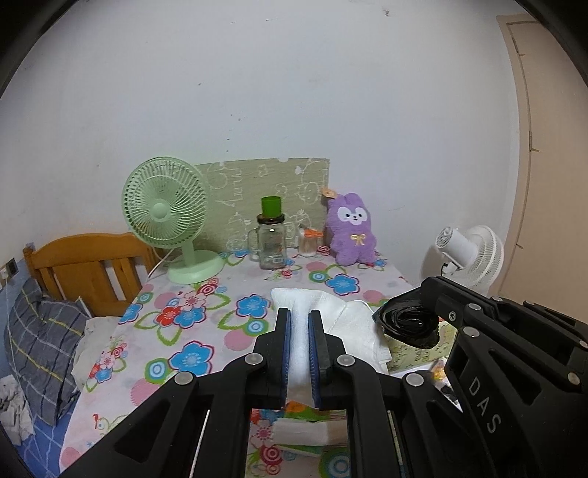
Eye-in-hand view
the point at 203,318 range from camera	42.8 centimeters
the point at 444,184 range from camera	71.1 centimeters
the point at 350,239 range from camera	60.7 centimeters
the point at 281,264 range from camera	60.6 centimeters
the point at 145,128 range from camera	49.7 centimeters
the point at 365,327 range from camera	14.1 centimeters
